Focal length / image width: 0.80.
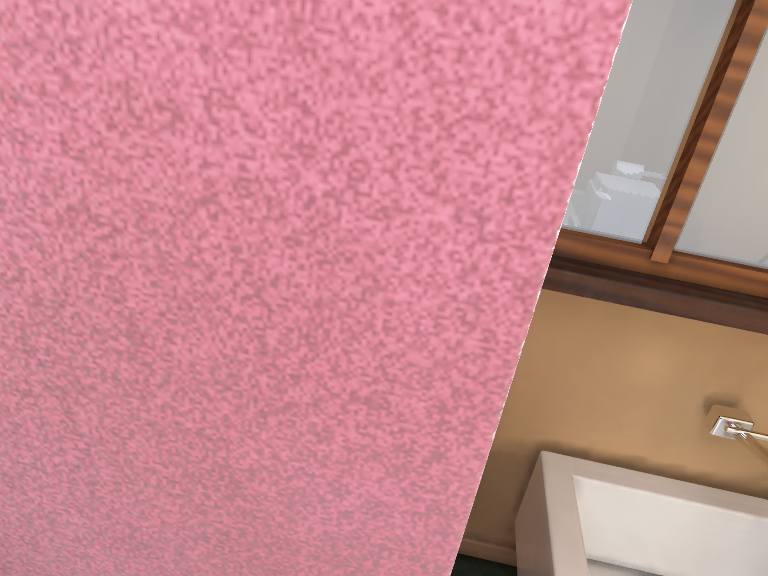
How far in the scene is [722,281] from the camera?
146.2cm

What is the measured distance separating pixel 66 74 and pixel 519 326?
455mm

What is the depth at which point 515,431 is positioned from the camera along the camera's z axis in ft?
6.247

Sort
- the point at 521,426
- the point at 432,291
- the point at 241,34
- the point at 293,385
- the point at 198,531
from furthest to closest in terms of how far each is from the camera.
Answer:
the point at 521,426 → the point at 198,531 → the point at 293,385 → the point at 432,291 → the point at 241,34

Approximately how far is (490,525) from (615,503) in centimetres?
46.6

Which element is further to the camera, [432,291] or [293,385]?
[293,385]

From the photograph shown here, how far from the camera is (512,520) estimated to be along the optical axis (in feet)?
6.816

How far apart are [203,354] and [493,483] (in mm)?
1581

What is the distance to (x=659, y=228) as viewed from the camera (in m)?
1.436

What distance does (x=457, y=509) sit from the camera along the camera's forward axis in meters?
0.693

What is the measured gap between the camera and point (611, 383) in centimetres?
177.5

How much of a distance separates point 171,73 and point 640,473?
1786mm

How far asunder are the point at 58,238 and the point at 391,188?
13.20 inches

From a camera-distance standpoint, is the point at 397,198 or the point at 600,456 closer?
the point at 397,198

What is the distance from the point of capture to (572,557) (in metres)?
1.535

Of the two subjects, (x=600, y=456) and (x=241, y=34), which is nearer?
(x=241, y=34)

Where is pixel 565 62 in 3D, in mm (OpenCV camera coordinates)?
(137, -170, 465)

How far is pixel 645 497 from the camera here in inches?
70.21

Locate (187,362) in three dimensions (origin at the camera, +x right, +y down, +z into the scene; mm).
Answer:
(-208, 79, 652)

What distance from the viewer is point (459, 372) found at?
1.994 ft

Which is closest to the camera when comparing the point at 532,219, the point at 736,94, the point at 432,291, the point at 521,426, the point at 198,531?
the point at 532,219

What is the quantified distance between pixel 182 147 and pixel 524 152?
29.4cm

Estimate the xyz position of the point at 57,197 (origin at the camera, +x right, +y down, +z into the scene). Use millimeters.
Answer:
(-308, -85, 583)
